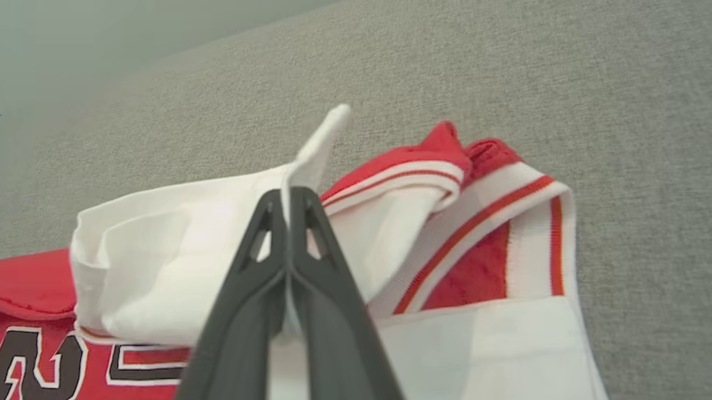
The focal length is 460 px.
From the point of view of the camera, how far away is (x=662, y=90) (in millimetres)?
200

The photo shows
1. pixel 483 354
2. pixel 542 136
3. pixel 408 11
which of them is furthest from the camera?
pixel 408 11

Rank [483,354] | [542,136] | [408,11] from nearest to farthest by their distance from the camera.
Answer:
1. [483,354]
2. [542,136]
3. [408,11]

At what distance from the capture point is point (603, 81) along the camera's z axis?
0.212m

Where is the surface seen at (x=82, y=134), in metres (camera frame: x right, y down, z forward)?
(-0.242, -0.058, 0.368)

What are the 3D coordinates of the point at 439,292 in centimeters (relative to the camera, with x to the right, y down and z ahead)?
(2.9, 3.3, 17.4)

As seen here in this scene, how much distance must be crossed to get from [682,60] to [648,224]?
83 mm

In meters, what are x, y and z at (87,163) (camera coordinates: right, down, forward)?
(-0.212, -0.028, 0.330)

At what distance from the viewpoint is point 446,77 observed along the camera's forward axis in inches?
9.62

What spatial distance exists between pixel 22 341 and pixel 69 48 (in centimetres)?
67.5

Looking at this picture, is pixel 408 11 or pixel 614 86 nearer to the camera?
pixel 614 86

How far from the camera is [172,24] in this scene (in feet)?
2.219

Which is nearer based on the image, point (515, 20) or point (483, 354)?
point (483, 354)

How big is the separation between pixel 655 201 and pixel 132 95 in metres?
0.377

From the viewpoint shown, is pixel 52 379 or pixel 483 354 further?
pixel 52 379

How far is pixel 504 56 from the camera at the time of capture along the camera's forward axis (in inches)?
9.47

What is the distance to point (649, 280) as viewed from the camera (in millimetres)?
162

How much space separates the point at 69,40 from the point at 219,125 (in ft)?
2.014

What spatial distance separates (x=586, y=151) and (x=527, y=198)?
0.041 m

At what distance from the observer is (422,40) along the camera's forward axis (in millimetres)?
274

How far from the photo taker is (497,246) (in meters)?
0.178

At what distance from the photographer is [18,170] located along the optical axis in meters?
0.371

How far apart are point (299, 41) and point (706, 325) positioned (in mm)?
273
